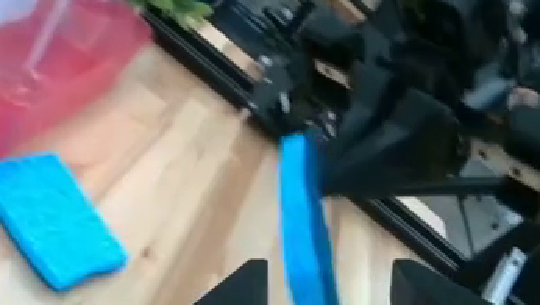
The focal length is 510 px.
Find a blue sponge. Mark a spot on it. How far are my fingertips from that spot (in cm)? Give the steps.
Where the fingertips would meet: at (334, 286), depth ≈ 11.0 cm
Blue sponge: at (46, 215), depth ≈ 34.9 cm
Forward = object depth − fingertip depth = 34.9 − 11.0 = 23.9 cm
Right of the fingertips ≈ -17.7 cm
Down from the fingertips ≈ -0.7 cm
Distance = √(forward² + right² + down²) = √(23.9² + (-17.7)² + (-0.7)²) = 29.7 cm
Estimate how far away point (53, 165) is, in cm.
38.0
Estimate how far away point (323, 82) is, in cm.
33.9
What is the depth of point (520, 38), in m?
0.26
